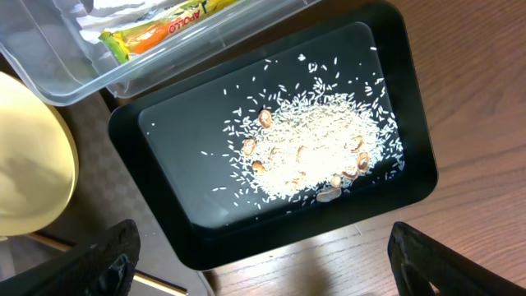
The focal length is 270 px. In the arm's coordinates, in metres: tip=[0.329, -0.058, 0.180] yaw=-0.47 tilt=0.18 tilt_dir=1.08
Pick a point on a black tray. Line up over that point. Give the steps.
Black tray: pixel (216, 233)
Spot straight below the gripper: (261, 136)
Error right in the picture ≈ -0.051 m
Error up in the picture ≈ -0.120 m
Picture right, in the arm's axes = (cos(yaw), sin(yaw)) = (cos(-0.47), sin(-0.47)) = (0.892, -0.453)
Picture up, in the arm's axes = (-sin(yaw), cos(yaw)) = (0.453, 0.892)
Move = error right × picture right + error up × picture up = -0.051 × (0.892, -0.453) + (-0.120) × (0.453, 0.892) = (-0.100, -0.084) m
New position = tip + move = (0.329, -0.058) + (-0.100, -0.084) = (0.229, -0.142) m
Distance to move = √((-0.100)² + (-0.084)²) = 0.131 m
Lined up before the move (within 0.02 m)? 0.131 ≥ 0.02, so no
